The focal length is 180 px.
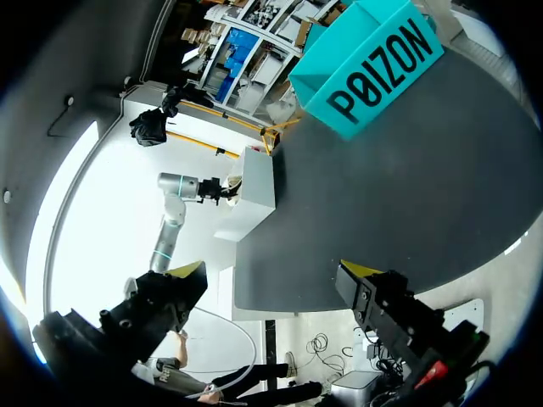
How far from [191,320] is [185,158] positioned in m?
1.798

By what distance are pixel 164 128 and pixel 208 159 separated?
84.6 cm

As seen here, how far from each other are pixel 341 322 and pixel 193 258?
1.413 m

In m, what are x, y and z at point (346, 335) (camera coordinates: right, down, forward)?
(0.505, 0.921, 0.895)

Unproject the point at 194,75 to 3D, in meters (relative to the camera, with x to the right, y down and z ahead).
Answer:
(-1.399, -2.244, 2.363)

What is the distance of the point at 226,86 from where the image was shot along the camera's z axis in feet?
6.541

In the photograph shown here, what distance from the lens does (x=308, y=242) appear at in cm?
45.9

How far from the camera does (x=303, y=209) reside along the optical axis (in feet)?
1.702

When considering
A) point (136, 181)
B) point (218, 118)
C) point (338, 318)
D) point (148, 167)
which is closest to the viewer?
point (338, 318)

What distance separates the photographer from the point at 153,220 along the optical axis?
1.482 meters

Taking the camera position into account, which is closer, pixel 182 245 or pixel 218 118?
pixel 182 245

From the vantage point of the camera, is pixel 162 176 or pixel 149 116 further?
pixel 149 116

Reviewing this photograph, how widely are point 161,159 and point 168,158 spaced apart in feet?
0.296

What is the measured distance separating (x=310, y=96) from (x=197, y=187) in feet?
1.878

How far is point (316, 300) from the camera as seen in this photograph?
36.7 cm

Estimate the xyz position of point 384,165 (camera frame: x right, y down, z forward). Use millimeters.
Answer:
(226, -73, 307)

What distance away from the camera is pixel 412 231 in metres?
0.227

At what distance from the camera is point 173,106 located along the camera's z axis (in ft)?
5.472

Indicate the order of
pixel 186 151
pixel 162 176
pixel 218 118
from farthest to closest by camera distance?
pixel 218 118, pixel 186 151, pixel 162 176

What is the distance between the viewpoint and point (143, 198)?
150.5 centimetres

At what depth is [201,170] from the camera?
200.7 cm

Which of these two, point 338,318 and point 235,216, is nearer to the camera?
point 235,216

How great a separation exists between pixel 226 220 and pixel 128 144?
6.699ft
